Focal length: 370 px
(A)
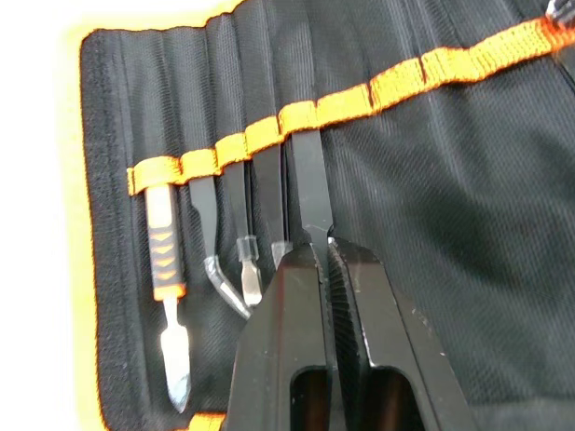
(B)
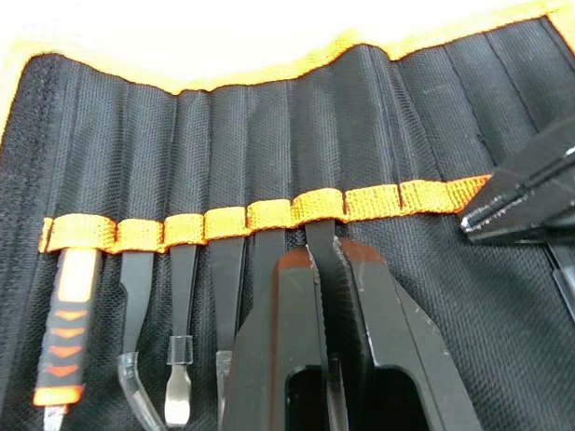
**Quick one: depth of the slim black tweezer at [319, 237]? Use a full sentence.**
The camera sees the slim black tweezer at [319, 237] at a depth of 0.101 m.

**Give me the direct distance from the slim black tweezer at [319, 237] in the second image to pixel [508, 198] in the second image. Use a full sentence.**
The distance from the slim black tweezer at [319, 237] in the second image to pixel [508, 198] in the second image is 0.047 m.

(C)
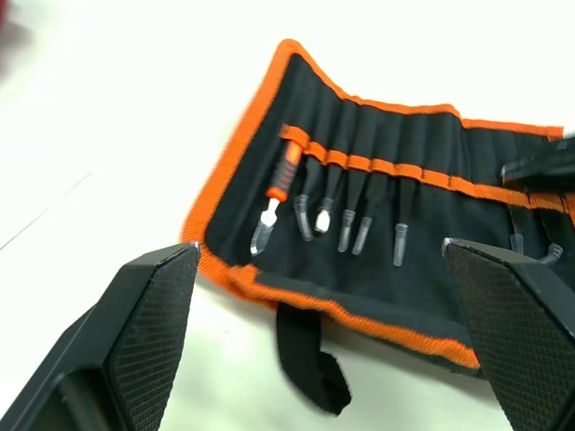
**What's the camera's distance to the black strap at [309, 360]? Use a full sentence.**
The black strap at [309, 360] lies at roughly 0.155 m from the camera.

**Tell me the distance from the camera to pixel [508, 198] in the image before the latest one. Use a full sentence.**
Pixel [508, 198] in the image before the latest one lies at roughly 0.084 m from the camera.

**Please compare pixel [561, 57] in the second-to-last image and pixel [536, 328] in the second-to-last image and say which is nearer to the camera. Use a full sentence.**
Of pixel [561, 57] in the second-to-last image and pixel [536, 328] in the second-to-last image, the lower depth value goes to pixel [536, 328] in the second-to-last image.

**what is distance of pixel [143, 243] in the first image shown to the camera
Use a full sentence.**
The z-distance from the camera to pixel [143, 243] in the first image shown is 0.128 m.

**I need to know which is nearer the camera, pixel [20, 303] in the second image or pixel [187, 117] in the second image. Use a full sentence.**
In the comparison between pixel [20, 303] in the second image and pixel [187, 117] in the second image, the closer to the camera is pixel [20, 303] in the second image.

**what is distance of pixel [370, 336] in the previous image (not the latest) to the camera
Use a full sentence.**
Pixel [370, 336] in the previous image (not the latest) appears at a camera distance of 0.061 m.

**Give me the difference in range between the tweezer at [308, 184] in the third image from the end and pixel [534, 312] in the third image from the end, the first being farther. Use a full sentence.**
The tweezer at [308, 184] in the third image from the end sits deeper in the scene than pixel [534, 312] in the third image from the end, by 0.022 m.

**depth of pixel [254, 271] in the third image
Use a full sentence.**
The photo places pixel [254, 271] in the third image at a depth of 0.169 m.

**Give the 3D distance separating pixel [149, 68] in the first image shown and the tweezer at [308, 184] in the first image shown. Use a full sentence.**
Measured point to point, pixel [149, 68] in the first image shown and the tweezer at [308, 184] in the first image shown are 0.085 m apart.

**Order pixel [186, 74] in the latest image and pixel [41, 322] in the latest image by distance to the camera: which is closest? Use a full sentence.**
Of pixel [186, 74] in the latest image and pixel [41, 322] in the latest image, the shallower in depth is pixel [41, 322] in the latest image.

